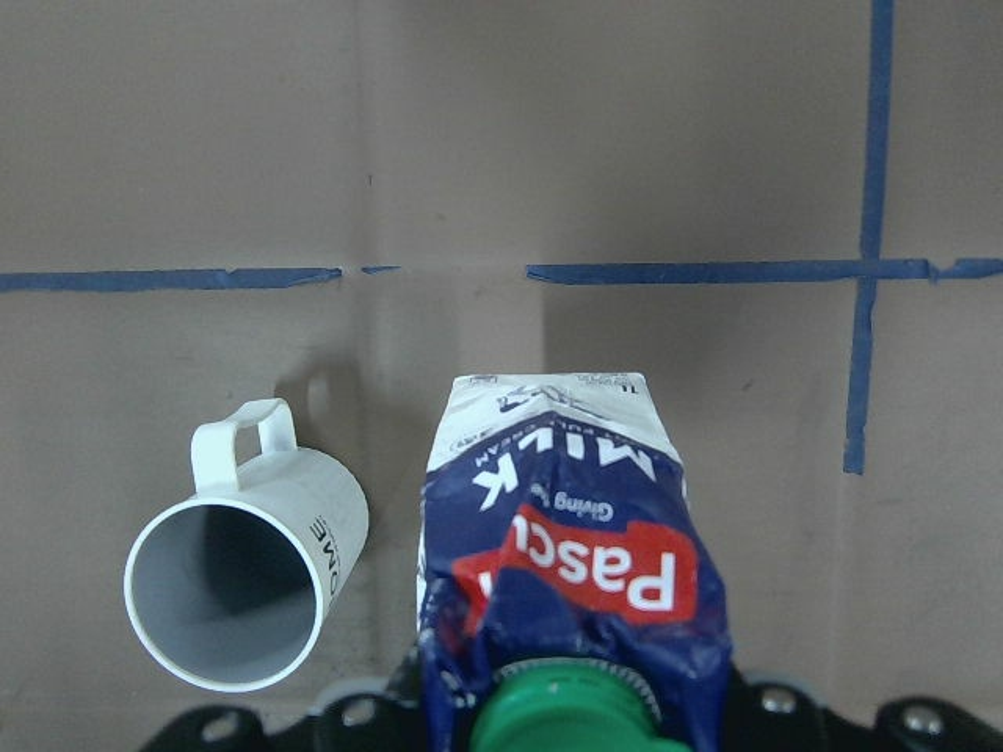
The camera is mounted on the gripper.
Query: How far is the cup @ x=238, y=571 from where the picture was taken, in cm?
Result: 36.7 centimeters.
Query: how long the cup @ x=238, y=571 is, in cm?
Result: 11.4 centimeters.
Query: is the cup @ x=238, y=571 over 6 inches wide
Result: No.
